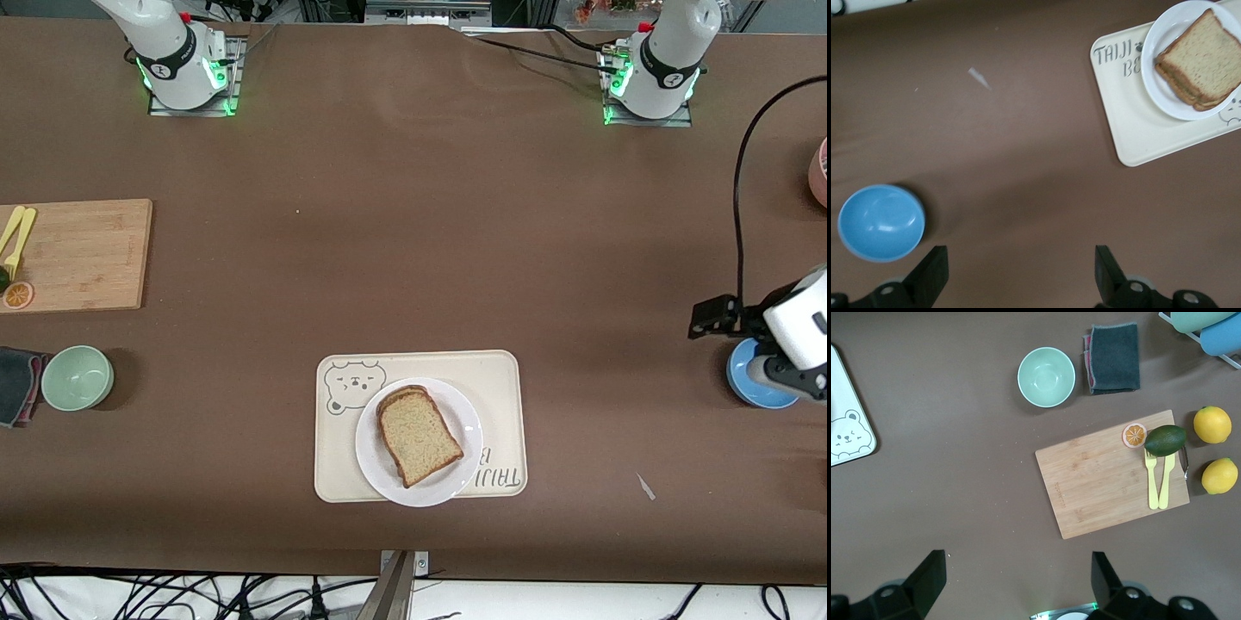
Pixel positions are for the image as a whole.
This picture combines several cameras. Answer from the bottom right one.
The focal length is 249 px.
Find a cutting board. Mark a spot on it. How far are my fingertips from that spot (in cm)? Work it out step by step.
Where the fingertips would meet: pixel (1021, 557), depth ≈ 16.4 cm
Cutting board: pixel (1100, 479), depth ≈ 59.9 cm
Forward = object depth − fingertip depth = 59.9 − 16.4 = 43.5 cm
Right of the fingertips ≈ 16.3 cm
Down from the fingertips ≈ -3.1 cm
Total distance = √(forward² + right² + down²) = √(43.5² + 16.3² + (-3.1)²) = 46.6 cm
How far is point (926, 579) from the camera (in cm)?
12.2
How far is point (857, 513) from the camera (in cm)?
63.8
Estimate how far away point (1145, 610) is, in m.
0.096
